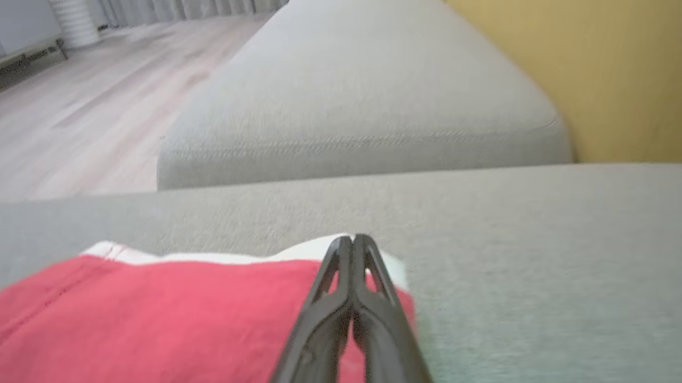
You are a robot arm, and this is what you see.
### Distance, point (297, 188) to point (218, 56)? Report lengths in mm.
2115mm

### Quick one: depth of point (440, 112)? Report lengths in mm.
449mm

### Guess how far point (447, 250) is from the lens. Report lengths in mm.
214mm

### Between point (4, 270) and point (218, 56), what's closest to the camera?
Point (4, 270)

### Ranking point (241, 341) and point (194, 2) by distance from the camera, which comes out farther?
Point (194, 2)

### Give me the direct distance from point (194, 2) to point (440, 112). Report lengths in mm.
3497mm

